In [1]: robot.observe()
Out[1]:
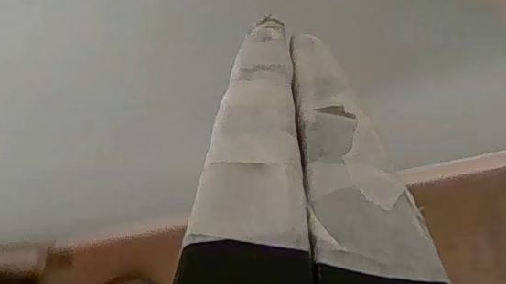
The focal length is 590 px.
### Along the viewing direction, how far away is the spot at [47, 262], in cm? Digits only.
111.3

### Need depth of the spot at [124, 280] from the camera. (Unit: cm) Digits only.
101.5

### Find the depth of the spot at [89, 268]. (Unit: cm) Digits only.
106.8

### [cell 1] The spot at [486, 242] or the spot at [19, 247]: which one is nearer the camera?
spot at [486, 242]

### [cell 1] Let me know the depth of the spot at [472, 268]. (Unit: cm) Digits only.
70.5

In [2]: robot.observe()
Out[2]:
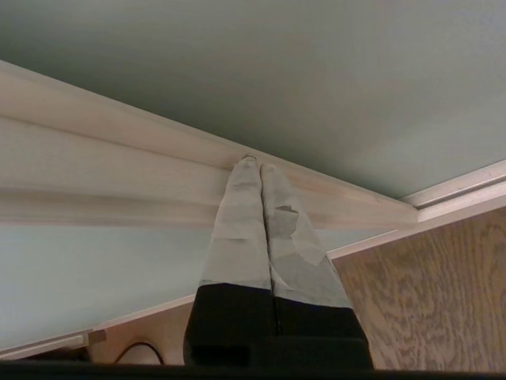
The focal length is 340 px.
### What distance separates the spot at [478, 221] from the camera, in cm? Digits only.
57.0

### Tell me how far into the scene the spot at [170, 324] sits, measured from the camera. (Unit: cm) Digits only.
85.6

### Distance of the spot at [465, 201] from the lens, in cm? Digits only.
51.0

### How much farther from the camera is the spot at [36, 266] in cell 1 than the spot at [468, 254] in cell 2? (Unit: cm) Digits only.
53.3

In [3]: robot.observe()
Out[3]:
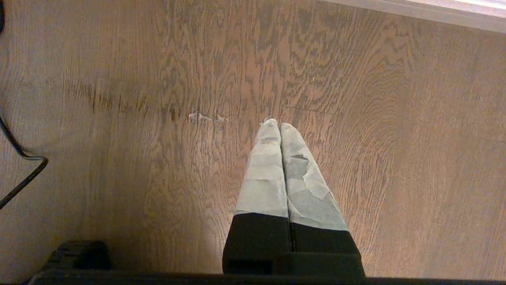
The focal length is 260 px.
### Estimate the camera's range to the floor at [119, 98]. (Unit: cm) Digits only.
54.0

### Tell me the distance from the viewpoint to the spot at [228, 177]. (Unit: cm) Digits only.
56.8

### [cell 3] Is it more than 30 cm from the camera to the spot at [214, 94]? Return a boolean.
true

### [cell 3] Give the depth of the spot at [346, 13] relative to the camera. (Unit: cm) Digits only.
52.8

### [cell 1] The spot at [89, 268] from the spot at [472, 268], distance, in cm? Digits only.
66.0

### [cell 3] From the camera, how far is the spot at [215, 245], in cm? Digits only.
58.9

